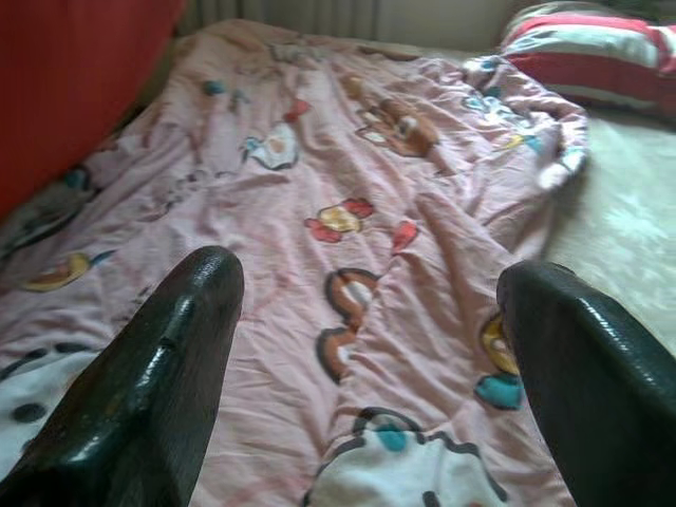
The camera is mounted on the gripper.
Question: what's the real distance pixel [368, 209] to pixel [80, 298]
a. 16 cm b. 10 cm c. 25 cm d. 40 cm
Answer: d

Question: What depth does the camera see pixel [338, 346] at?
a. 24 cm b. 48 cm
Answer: b

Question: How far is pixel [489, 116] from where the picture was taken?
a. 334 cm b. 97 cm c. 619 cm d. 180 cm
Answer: b

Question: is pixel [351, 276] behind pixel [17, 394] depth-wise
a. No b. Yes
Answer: b

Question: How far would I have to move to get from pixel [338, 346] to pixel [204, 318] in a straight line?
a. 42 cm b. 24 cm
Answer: a

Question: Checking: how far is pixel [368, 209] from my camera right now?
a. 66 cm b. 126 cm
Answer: a

